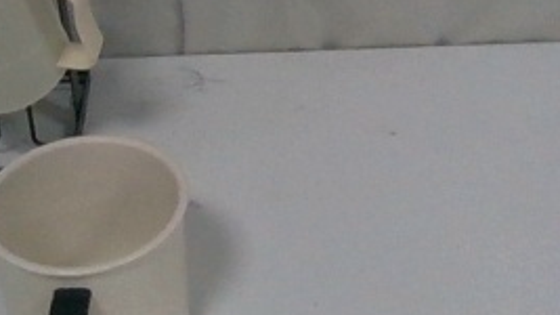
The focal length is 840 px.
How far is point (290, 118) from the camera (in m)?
0.572
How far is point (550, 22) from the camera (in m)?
0.631
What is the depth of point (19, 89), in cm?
47.7
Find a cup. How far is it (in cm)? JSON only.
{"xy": [84, 215], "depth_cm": 43.7}
